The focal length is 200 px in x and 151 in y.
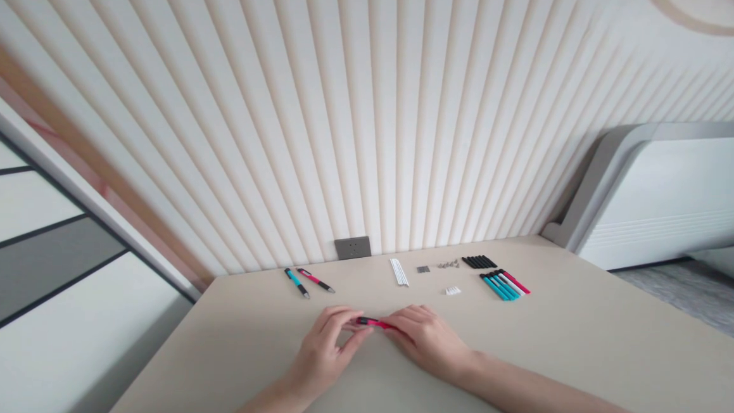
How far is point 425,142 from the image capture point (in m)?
0.394

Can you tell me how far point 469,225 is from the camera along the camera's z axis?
54.4 cm

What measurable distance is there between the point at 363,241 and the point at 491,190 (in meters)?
0.368

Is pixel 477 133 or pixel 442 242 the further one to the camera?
pixel 442 242

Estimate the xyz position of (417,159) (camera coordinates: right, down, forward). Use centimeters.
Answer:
(10.5, -13.0, 41.0)

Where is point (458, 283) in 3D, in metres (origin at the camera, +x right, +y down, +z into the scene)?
(0.207, 0.229, 0.427)

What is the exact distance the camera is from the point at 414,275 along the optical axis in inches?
18.26

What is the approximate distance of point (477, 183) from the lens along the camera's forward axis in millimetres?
462

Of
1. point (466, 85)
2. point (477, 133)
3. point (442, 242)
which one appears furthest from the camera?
point (442, 242)

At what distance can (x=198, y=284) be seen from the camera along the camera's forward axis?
0.564 meters

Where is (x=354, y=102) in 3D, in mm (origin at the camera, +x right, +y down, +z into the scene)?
(-49, -583, 871)

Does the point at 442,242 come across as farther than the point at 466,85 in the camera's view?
Yes

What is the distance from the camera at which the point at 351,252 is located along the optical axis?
1.752 feet

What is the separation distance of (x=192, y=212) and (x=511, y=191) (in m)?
1.803

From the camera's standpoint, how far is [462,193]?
1.565 feet

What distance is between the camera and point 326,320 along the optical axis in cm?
27.0

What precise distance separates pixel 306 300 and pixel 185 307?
34.7 centimetres

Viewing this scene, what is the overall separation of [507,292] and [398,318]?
0.264 m

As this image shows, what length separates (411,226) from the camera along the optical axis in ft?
1.696

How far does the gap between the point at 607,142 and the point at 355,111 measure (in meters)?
0.825

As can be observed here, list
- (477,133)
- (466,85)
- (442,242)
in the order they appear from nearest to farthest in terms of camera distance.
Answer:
(466,85) < (477,133) < (442,242)

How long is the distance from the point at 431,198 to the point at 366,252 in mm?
260
